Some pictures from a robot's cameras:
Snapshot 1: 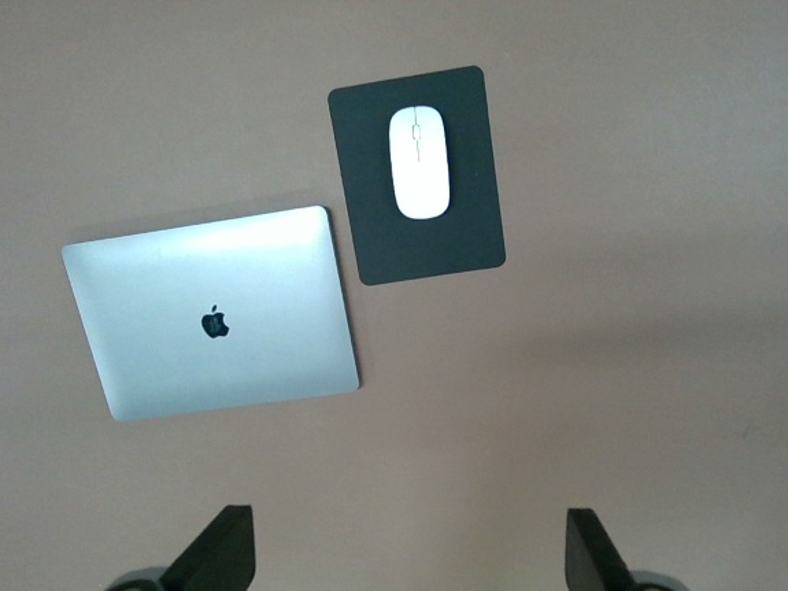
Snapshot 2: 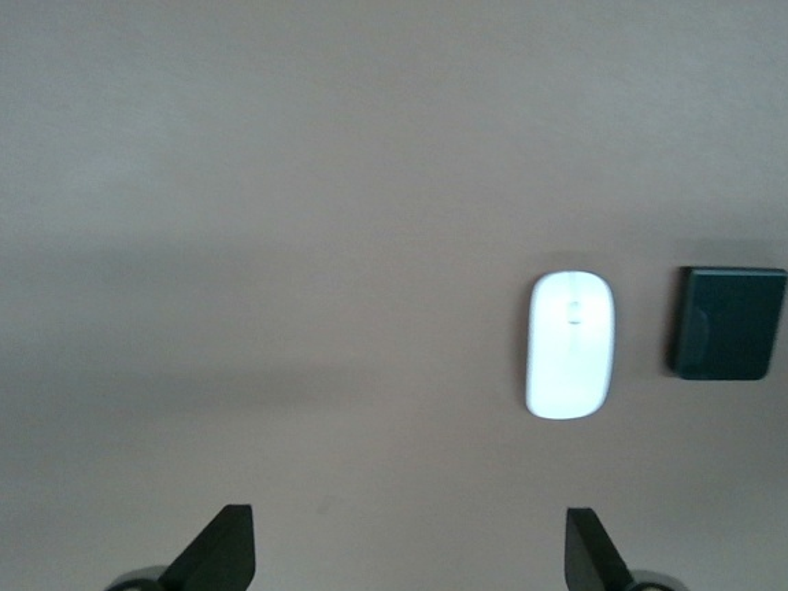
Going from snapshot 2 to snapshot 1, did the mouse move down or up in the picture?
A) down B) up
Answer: B
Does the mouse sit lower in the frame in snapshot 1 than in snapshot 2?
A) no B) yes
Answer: A
